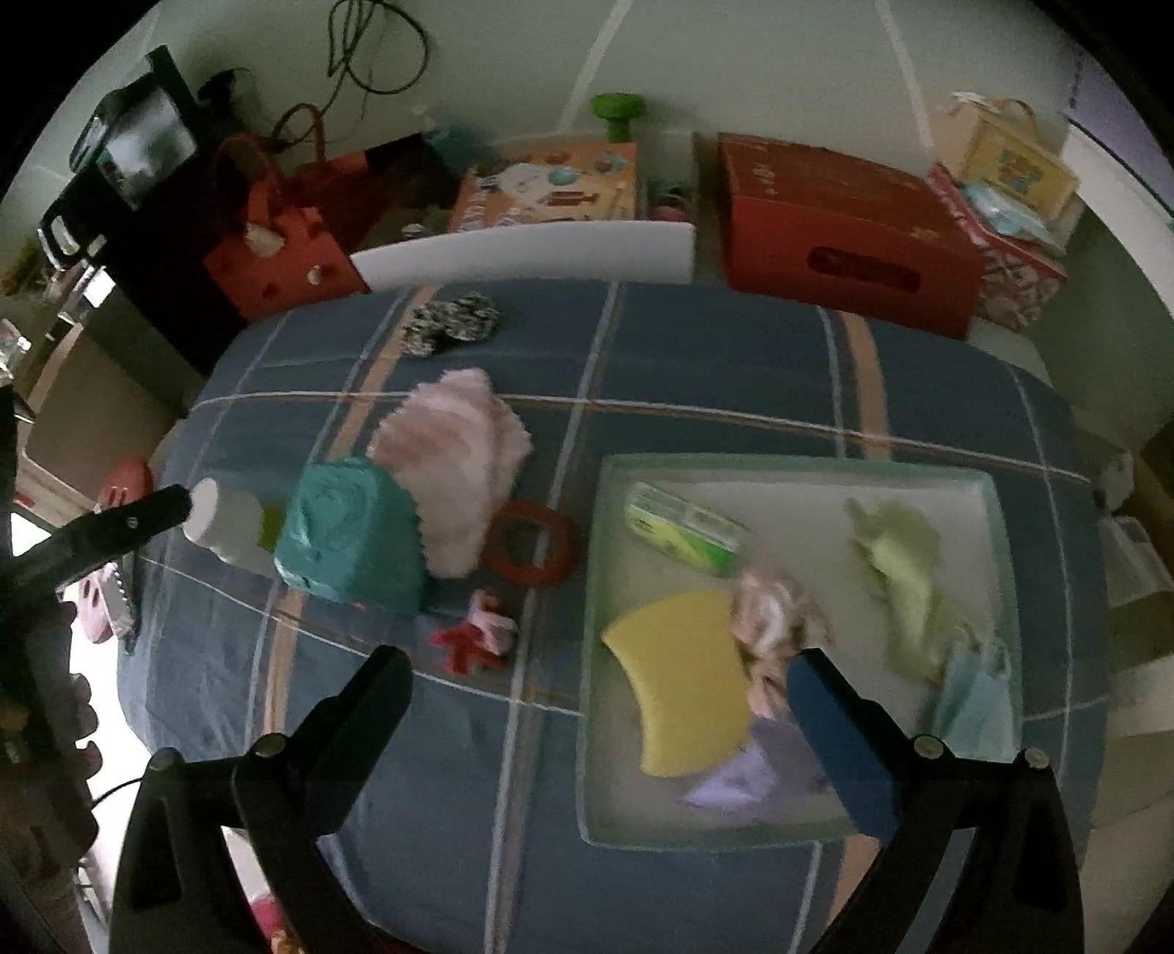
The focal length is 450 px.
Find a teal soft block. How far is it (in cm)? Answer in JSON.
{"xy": [349, 533], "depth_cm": 22.6}
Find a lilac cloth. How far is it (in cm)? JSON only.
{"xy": [742, 786], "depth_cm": 17.9}
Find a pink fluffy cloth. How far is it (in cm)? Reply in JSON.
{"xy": [456, 470], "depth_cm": 30.3}
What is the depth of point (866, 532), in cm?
26.9
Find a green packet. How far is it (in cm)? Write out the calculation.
Pixel: (683, 527)
Opposite edges: (625, 504), (738, 554)
Size in the image = √((738 - 625)² + (554 - 504)²) = 124 px
Real size ≈ 6.7 cm
Distance from the camera = focal length × real size / size in the image = 450 × 6.7 / 124 = 24.3 cm
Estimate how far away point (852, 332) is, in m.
0.342
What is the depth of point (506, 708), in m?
0.261
